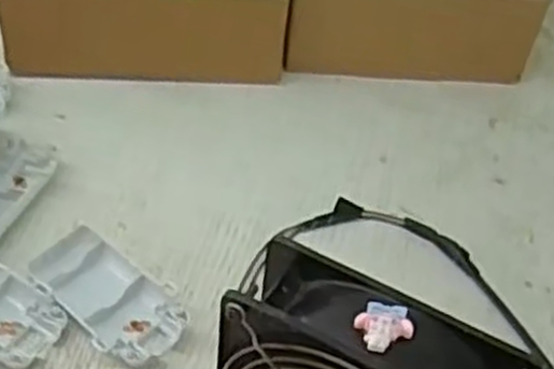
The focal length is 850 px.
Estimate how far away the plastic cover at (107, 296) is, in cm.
45.9
